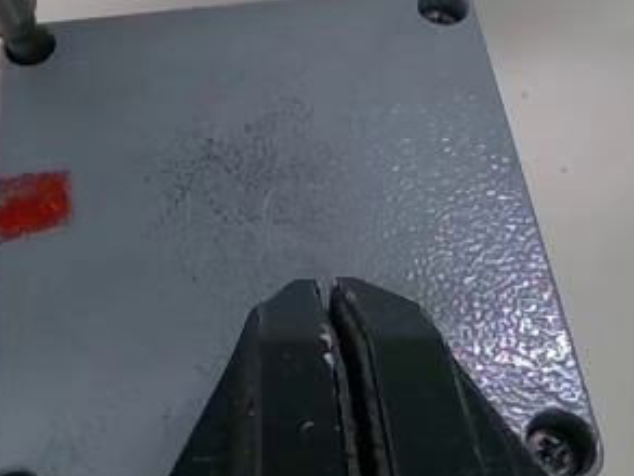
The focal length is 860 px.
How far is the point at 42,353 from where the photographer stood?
0.327 feet

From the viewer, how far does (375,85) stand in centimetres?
12.2

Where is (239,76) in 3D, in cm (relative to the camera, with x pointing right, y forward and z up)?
(-1.1, 12.1, 2.3)

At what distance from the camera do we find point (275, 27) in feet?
0.416

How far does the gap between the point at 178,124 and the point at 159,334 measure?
3.1 cm

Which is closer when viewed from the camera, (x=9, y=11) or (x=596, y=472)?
(x=596, y=472)

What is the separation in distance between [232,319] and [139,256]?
0.048 ft

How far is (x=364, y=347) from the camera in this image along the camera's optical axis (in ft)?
0.269

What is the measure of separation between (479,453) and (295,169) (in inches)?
2.22

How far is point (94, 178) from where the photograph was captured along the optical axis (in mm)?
111

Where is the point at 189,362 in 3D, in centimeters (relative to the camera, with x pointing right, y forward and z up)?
(-1.5, 10.0, -1.5)

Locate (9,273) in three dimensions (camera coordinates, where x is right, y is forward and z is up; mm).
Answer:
(-39, 105, -5)

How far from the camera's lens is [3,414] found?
0.314 ft

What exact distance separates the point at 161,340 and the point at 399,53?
0.181 ft

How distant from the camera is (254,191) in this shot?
112mm

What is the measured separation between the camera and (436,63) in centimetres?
12.4

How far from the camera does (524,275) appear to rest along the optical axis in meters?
0.109

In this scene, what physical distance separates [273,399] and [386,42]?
70 mm

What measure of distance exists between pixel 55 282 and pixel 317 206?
0.035 m
